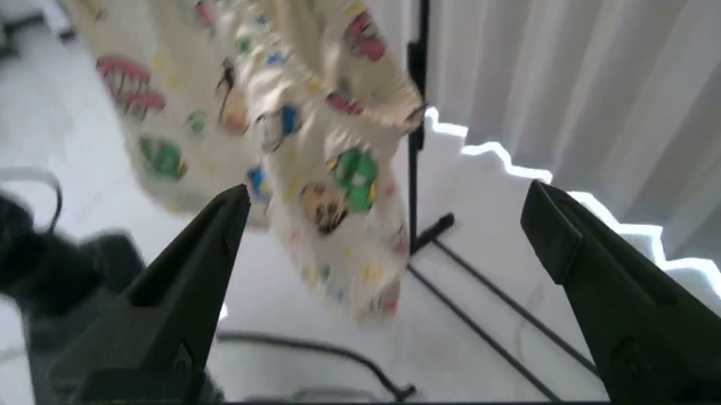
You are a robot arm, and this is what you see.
(1) Looking at this photo, what's the depth of pixel (260,365)? Answer in a sentence.
Solution: The camera is separated from pixel (260,365) by 1.06 m.
(2) So how far away from us is pixel (484,223) in this picture? Answer in a sentence.
Solution: The distance from the camera to pixel (484,223) is 1.33 m.
(3) What's the camera's distance to pixel (459,103)? Answer in a sentence.
Solution: The distance from the camera to pixel (459,103) is 1.60 m.
(4) Find the depth of pixel (18,97). Answer in a sentence.
Solution: Along the camera's viewing axis, pixel (18,97) is 2.36 m out.
(5) Which one is more in the foreground, pixel (462,144) or pixel (276,357)? Answer in a sentence.
Solution: Comparing how far pixel (462,144) and pixel (276,357) are from the camera, the nearer is pixel (276,357).
(6) Taking depth into account, what's the distance between pixel (18,97) and pixel (459,103)? Tell me briefly.
Solution: Straight-line distance, pixel (18,97) to pixel (459,103): 2.78 m.
